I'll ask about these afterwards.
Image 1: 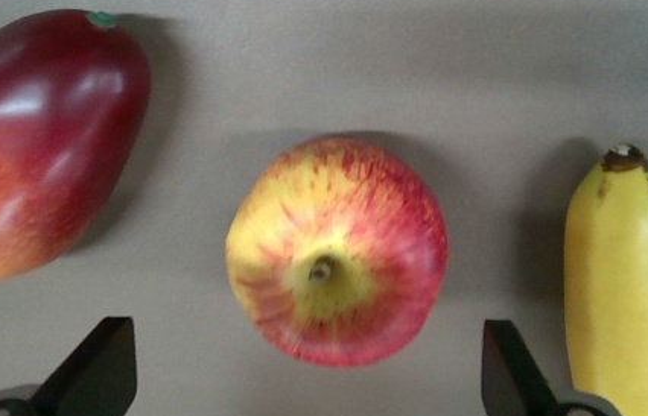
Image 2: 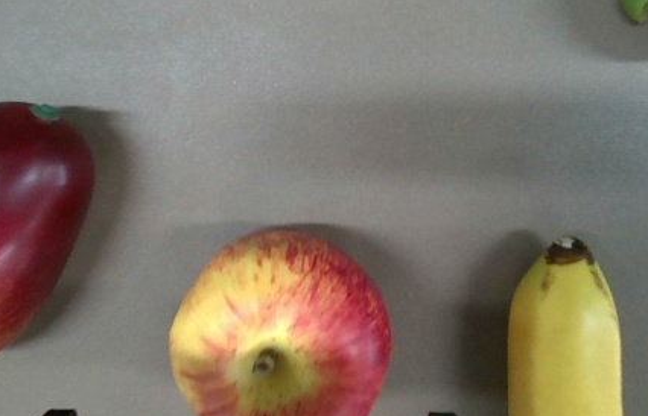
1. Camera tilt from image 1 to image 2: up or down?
up
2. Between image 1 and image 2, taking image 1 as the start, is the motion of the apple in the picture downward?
yes
